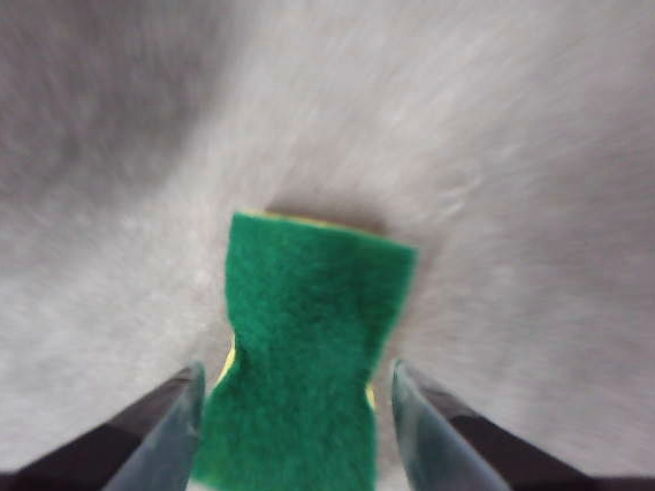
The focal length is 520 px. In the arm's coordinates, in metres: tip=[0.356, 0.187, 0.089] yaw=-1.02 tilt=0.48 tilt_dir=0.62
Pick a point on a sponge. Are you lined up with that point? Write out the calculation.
Sponge: pixel (317, 291)
Where the gripper would land: (302, 364)
Error right in the picture ≈ 0.005 m
Error up in the picture ≈ 0.025 m
Picture right, in the arm's axes = (cos(yaw), sin(yaw)) = (cos(-1.02), sin(-1.02)) = (0.523, -0.852)
Picture up, in the arm's axes = (-sin(yaw), cos(yaw)) = (0.852, 0.523)
Move = error right · picture right + error up · picture up = 0.005 · (0.523, -0.852) + 0.025 · (0.852, 0.523) = (0.024, 0.009) m
Goal = tip + move = (0.356, 0.187) + (0.024, 0.009) = (0.380, 0.196) m
Length of the move = √(0.024² + 0.009²) = 0.026 m
Lined up (within 0.02 m)? 0.026 ≥ 0.02, so no
